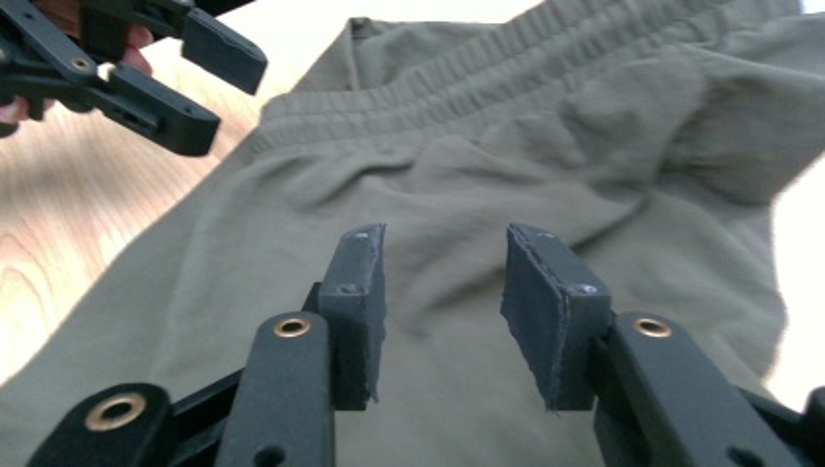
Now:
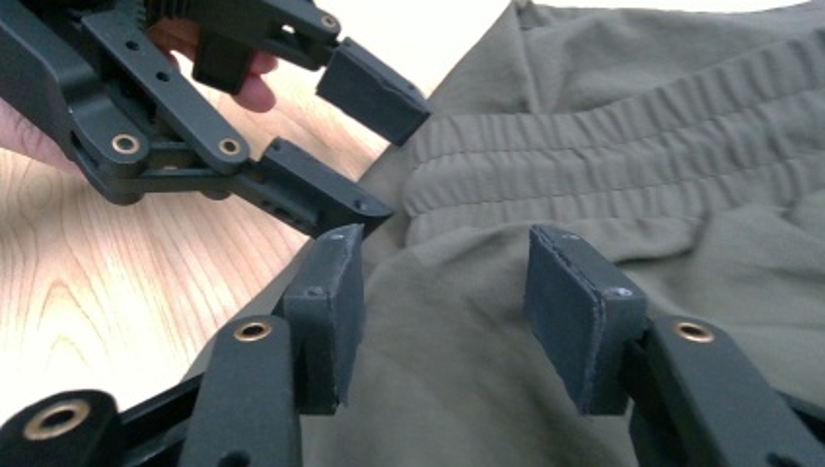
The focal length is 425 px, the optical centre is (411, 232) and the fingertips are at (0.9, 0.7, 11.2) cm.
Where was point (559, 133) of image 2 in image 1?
[370, 100]
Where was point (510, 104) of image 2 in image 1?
[341, 89]
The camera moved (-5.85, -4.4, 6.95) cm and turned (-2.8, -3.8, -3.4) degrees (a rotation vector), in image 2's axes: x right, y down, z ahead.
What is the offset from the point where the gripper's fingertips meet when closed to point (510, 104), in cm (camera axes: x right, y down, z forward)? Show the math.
Same point in image 1: (341, 89)
Lens distortion: small
Corrected for the turn = (341, 89) rotated by (2.8, 3.8, 3.4) degrees = (378, 64)
Shift in x = 378 - 510 = -132 px
Pixels from centre = 378 - 411 = -33 px
Depth = (focal length * move right - pixels from centre * move ahead) / shift = (425 * (-5.85) - (-33) * 6.95) / (-132) = (-2486.25 - (-229.35)) / (-132) = -2256.9 / (-132) = 17.1 cm
Right of the camera = (x - centre x) * depth / focal length = (510 - 411) * 17.1 / 425 = 4.0 cm
Down from the camera = (y - centre y) * depth / focal length = (104 - 232) * 17.1 / 425 = -5.2 cm
From the fingertips = (right, down, depth) - fingertips = (4.0, -5.2, 17.1) - (0.9, 0.7, 11.2) = (3.1, -5.9, 5.9) cm
Between the fingers? no
